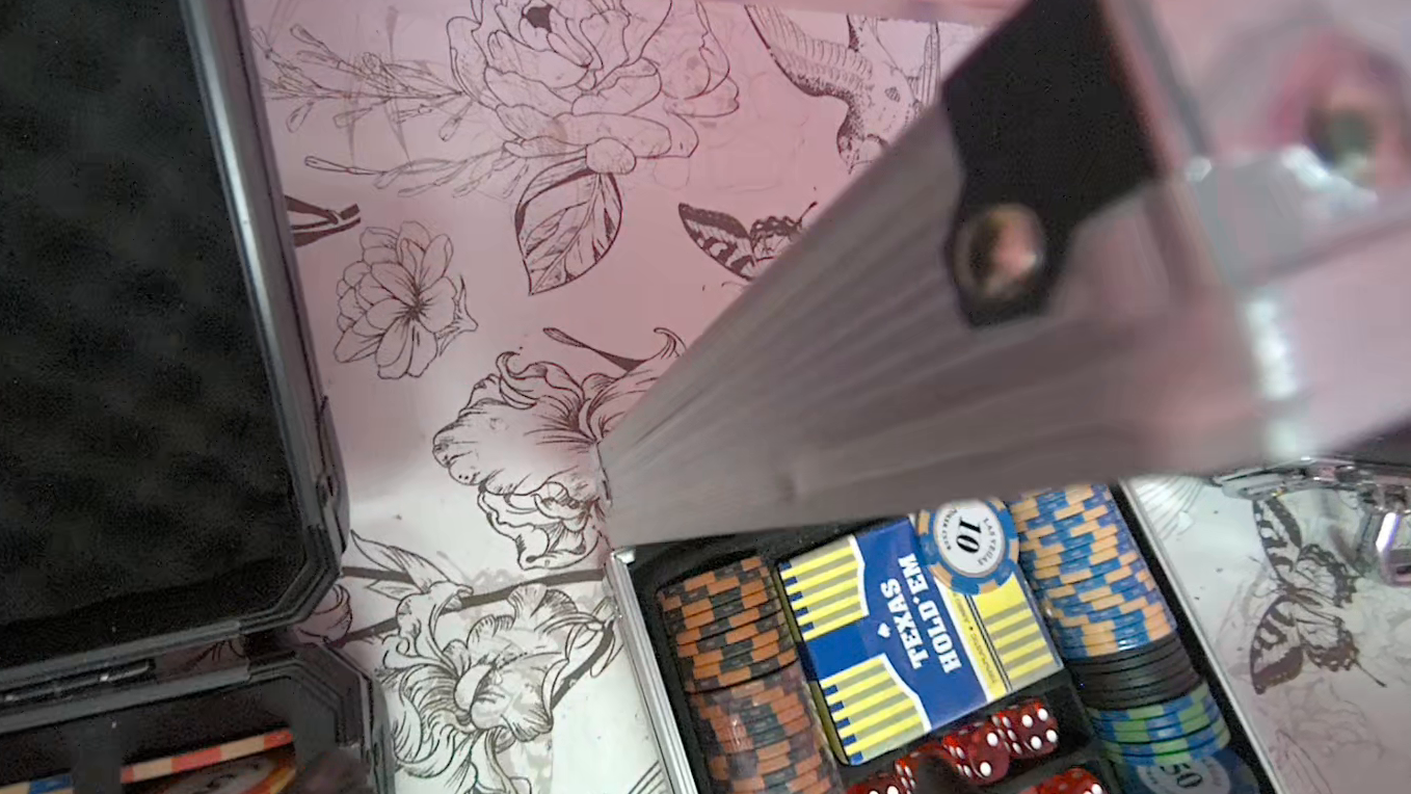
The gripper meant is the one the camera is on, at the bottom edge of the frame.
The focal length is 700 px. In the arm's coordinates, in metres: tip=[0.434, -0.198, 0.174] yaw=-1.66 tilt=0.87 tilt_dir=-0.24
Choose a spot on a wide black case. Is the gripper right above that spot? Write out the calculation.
Wide black case: pixel (7, 484)
Going straight down, the gripper lands at: (555, 740)
Error right in the image ≈ -0.148 m
Error up in the image ≈ 0.060 m
Image right, in the arm's axes = (cos(yaw), sin(yaw)) = (cos(-1.66), sin(-1.66)) = (-0.089, -0.996)
Image up, in the arm's axes = (-sin(yaw), cos(yaw)) = (0.996, -0.089)
Move = error right × image right + error up × image up = -0.148 × (-0.089, -0.996) + 0.060 × (0.996, -0.089) = (0.073, 0.142) m
New position = tip + move = (0.434, -0.198) + (0.073, 0.142) = (0.507, -0.056) m
Length of the move = √(0.073² + 0.142²) = 0.160 m
Lined up (within 0.02 m)? 0.160 ≥ 0.02, so no
